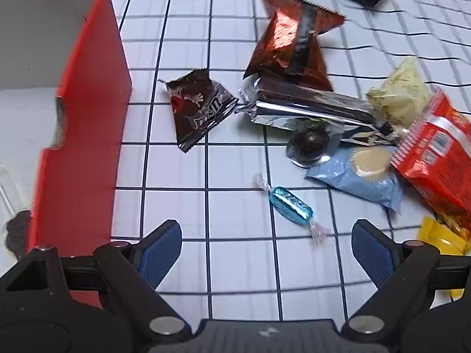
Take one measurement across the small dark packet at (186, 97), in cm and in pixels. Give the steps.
Actual size ≈ 5.1 cm
Edges: (171, 80), (212, 128)
Size in the image = √((212 - 171)² + (128 - 80)²) = 63 px
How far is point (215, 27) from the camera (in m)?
0.332
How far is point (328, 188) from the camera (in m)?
0.263
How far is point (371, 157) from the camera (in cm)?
26.0
